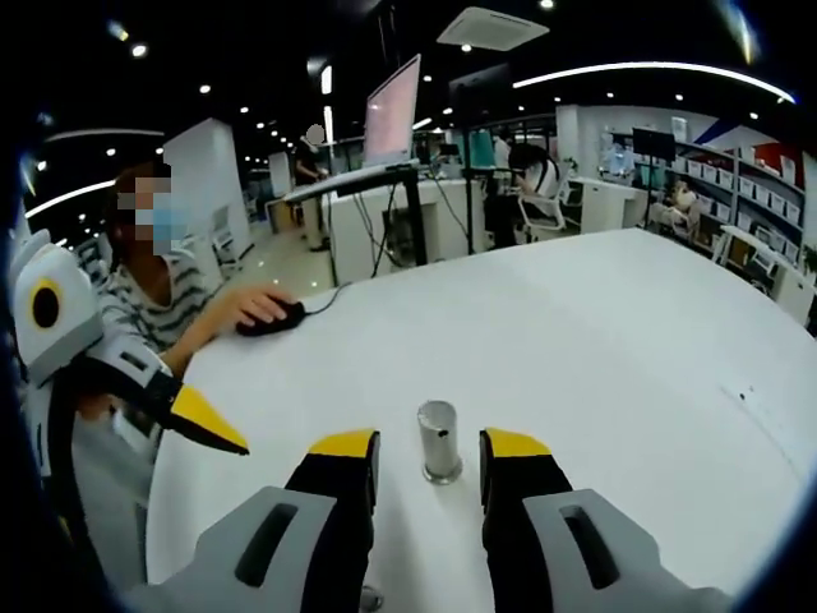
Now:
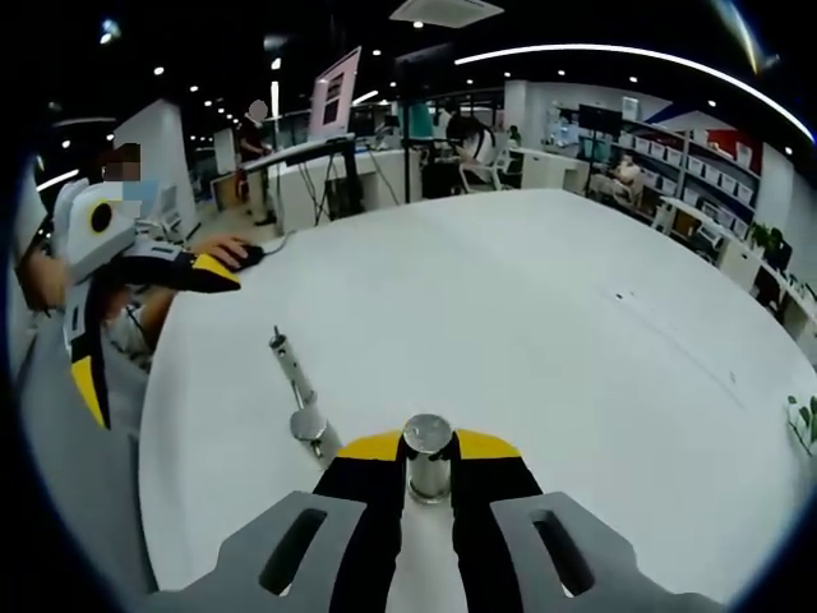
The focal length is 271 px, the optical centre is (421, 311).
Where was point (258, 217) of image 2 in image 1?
[313, 243]
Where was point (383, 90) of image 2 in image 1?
[436, 117]
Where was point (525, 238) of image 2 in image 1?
[636, 308]
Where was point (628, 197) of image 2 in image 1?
[686, 226]
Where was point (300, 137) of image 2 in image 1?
[355, 163]
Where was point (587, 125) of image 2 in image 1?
[641, 150]
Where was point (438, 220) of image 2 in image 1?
[531, 278]
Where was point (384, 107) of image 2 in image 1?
[438, 136]
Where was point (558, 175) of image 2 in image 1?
[618, 206]
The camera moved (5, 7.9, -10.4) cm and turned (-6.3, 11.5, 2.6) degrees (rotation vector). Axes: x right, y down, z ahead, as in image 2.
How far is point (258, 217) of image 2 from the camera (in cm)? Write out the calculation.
In image 1: (313, 243)
Lens distortion: too large to triangulate
Depth ≈ 296.9 cm
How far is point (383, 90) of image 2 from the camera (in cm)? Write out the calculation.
In image 1: (436, 117)
Lens distortion: too large to triangulate
Depth ≈ 385.2 cm
